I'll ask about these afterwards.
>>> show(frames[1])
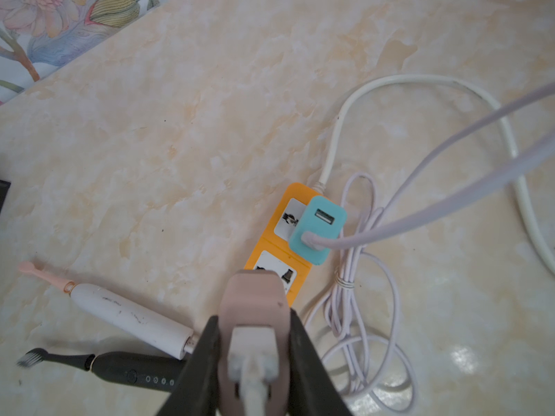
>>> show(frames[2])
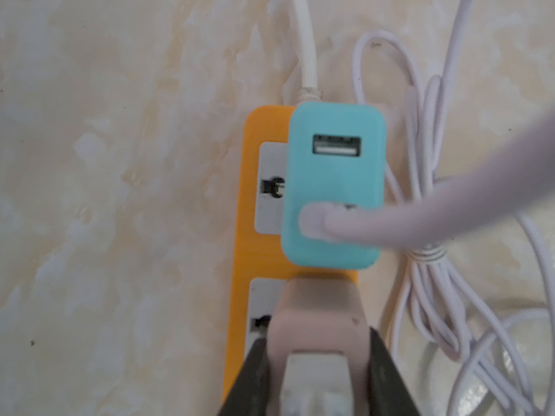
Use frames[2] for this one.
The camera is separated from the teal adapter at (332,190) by 8.3 cm.
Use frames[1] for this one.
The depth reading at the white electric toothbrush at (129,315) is 21.1 cm.
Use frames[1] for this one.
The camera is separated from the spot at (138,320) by 20.9 cm.
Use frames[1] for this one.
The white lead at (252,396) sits 6.3 cm from the camera.
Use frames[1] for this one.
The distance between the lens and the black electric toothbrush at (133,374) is 19.9 cm.
